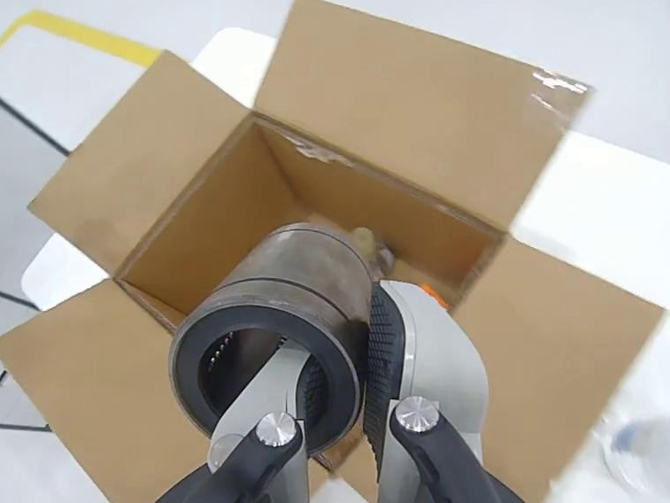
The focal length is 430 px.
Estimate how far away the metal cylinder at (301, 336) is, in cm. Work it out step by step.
Physical span ≈ 4.7 cm
Opposite edges: (187, 318), (366, 347)
Span in the image = √((366 - 187)² + (347 - 318)²) = 181 px
Depth = focal length · physical span / span in the image = 430 · 4.7 / 181 = 11.2 cm
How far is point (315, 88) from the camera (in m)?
0.423
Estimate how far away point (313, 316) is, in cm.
10.6
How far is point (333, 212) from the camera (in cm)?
57.3
